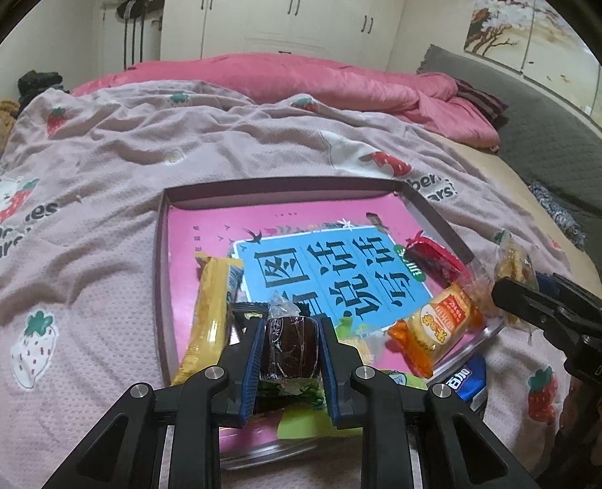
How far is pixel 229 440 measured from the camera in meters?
0.105

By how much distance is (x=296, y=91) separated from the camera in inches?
21.73

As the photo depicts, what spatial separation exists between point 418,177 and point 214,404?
15.54 inches

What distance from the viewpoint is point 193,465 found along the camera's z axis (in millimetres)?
37

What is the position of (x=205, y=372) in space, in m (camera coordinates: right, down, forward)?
(-0.032, 0.043, 0.073)

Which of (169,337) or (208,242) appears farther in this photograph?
(208,242)

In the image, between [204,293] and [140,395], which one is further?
[204,293]

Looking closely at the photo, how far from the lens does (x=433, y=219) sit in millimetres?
287

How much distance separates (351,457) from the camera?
0.365 feet

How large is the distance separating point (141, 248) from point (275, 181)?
0.487 ft

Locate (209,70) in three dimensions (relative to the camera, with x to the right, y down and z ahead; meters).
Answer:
(-0.219, -0.434, 0.484)

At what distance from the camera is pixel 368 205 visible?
11.89 inches

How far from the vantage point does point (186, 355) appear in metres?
0.117

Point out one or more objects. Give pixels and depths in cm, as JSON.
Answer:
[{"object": "pink duvet", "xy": [298, 82], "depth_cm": 55.7}, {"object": "pale strawberry-print blanket", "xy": [94, 176], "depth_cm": 21.4}, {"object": "shallow pink-floored box", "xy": [163, 266], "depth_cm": 16.6}, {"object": "red packet", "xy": [437, 258], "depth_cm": 23.0}, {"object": "yellow bar", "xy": [212, 319], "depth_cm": 13.5}, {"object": "orange packet", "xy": [441, 327], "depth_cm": 16.3}]

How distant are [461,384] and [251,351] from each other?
13.8cm

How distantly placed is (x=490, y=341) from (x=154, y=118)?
56.3 centimetres

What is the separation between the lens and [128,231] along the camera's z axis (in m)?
0.191

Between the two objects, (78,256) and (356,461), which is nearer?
(356,461)
